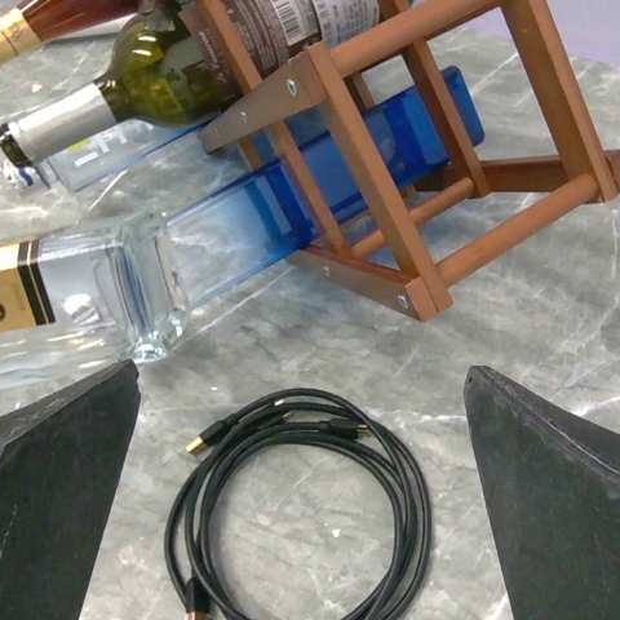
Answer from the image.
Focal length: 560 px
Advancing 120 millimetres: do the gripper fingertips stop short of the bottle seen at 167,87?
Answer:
yep
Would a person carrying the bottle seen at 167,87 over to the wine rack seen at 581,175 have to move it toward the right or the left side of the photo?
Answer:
right
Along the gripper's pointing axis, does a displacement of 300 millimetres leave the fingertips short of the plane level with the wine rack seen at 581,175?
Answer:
nope
